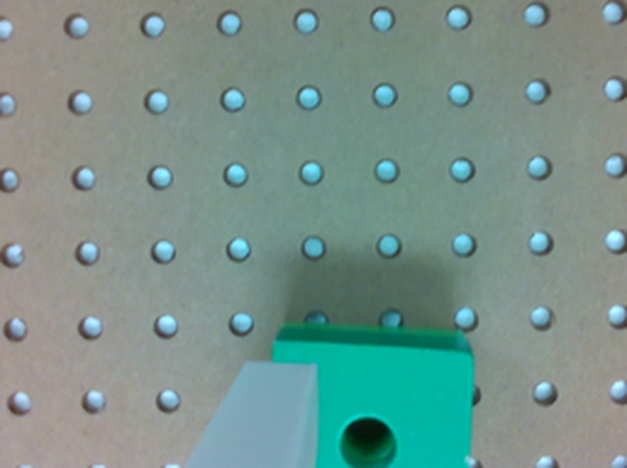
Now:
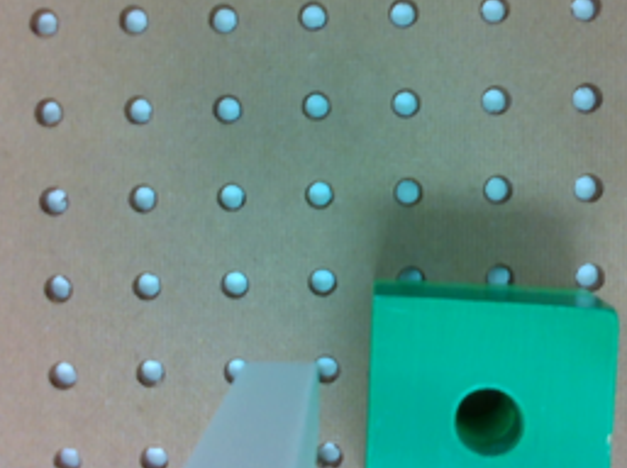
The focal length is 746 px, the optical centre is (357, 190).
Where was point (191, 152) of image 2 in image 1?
[129, 214]
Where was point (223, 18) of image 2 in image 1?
[156, 99]
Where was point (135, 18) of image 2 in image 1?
[81, 102]
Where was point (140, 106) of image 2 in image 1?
[85, 174]
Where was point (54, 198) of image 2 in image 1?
[12, 253]
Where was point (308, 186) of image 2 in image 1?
[229, 242]
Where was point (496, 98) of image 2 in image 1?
[388, 169]
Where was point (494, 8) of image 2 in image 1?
[384, 95]
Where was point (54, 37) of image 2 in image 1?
[14, 116]
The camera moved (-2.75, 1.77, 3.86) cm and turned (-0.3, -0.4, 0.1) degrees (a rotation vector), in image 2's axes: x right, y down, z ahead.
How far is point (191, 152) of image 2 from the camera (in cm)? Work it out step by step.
In image 1: (129, 214)
Lens distortion: small
With the camera's turn undone = (129, 214) rotated by (0.3, 0.4, -0.1) degrees = (135, 210)
Parallax in y = 210 − 152 = 58 px
Pixels from centre = 210 − 190 = 20 px
Depth = (focal length × move down − pixels from centre × move ahead) / parallax = (746 × 1.77 − 20 × 3.86) / 58 = (1320.42 − 77.2) / 58 = 1243.22 / 58 = 21.4 cm
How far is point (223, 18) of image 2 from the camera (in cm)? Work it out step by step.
In image 1: (156, 99)
Lens distortion: small
With the camera's turn undone = (156, 99) rotated by (0.3, 0.4, -0.1) degrees = (161, 96)
Parallax in y = 96 − 18 = 78 px
Pixels from centre = 96 − 190 = -94 px
Depth = (focal length × move down − pixels from centre × move ahead) / parallax = (746 × 1.77 − (-94) × 3.86) / 78 = (1320.42 − (-362.84)) / 78 = 1683.26 / 78 = 21.6 cm
